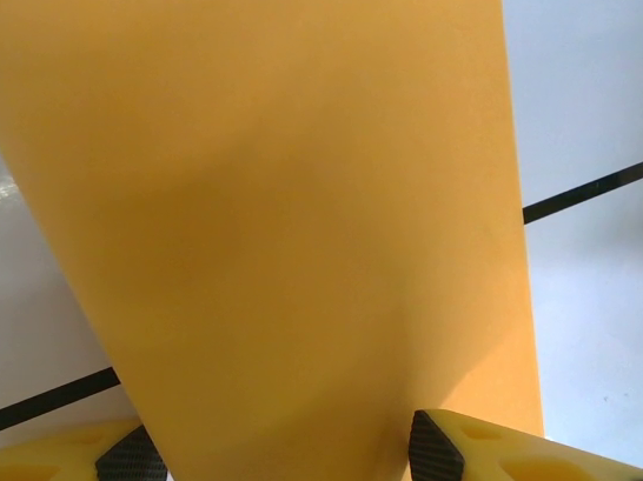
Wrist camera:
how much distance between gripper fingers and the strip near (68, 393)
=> 0.041 meters
